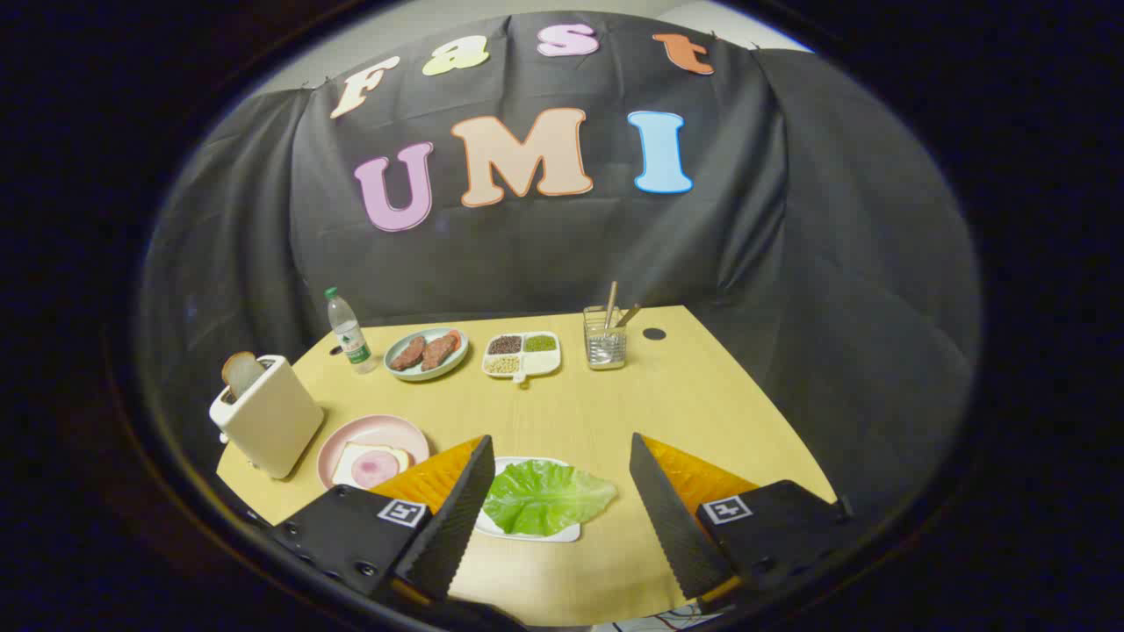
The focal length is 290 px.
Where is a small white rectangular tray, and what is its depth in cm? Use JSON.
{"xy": [540, 362], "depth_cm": 57.0}
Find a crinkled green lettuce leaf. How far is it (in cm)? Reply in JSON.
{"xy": [548, 497], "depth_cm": 29.6}
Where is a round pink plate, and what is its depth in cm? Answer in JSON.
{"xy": [376, 428], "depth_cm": 38.2}
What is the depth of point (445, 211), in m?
0.700
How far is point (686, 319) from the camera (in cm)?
75.3
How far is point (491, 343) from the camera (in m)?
0.642
